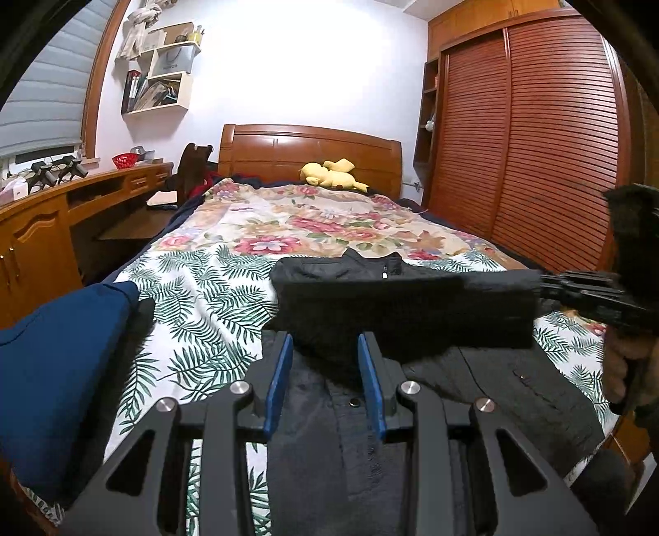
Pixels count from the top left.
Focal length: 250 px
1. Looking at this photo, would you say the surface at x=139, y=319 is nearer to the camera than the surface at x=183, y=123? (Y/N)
Y
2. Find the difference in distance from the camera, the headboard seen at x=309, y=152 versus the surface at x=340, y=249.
~3 ft
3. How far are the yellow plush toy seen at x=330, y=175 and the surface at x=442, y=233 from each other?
~3 ft
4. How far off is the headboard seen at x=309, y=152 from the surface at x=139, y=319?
~6 ft
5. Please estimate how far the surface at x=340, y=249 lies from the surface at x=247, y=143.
~5 ft
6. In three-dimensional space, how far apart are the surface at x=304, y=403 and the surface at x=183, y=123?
~7 ft
